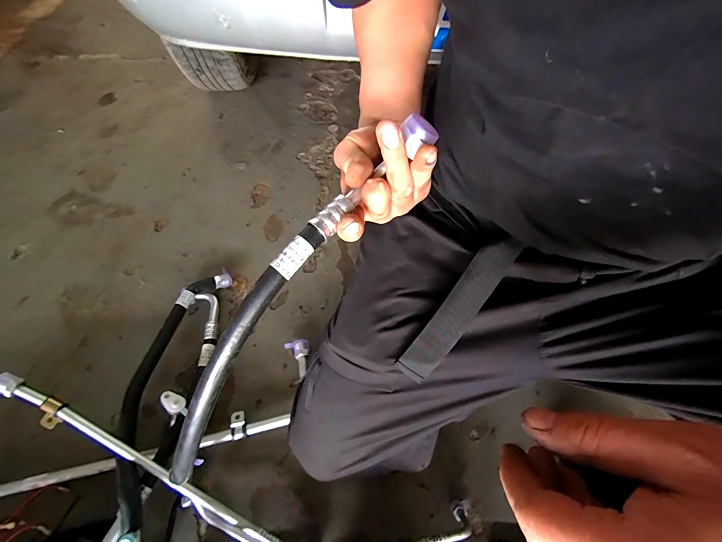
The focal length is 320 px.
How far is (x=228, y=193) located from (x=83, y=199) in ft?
1.142

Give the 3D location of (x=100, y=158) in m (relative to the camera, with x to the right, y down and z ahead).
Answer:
(-0.695, -0.300, 0.850)

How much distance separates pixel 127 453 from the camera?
1.403 ft

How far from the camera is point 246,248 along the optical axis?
0.712m

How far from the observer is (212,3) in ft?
1.685

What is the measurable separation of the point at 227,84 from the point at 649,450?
111.7 cm

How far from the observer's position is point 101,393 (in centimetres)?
52.9

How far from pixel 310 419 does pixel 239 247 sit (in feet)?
1.474

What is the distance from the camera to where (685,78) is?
14.8cm

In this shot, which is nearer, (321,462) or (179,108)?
(321,462)

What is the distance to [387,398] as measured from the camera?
35.7 centimetres

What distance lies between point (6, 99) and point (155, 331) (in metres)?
1.120

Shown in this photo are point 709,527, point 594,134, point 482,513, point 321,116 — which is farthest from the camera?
point 321,116

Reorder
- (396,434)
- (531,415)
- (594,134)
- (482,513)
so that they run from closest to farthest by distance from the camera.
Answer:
(531,415)
(594,134)
(396,434)
(482,513)

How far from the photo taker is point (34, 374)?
21.53 inches

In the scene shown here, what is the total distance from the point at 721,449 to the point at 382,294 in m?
0.268

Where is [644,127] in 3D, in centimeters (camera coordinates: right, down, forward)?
(14.9, -7.6, 16.8)

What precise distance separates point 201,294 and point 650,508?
2.117 ft

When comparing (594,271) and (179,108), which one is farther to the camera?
(179,108)

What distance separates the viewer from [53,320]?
604mm

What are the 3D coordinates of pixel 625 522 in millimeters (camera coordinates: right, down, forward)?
(96, 91, 116)

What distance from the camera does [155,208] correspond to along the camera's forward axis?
29.84 inches

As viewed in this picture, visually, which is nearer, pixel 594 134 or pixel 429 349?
pixel 594 134
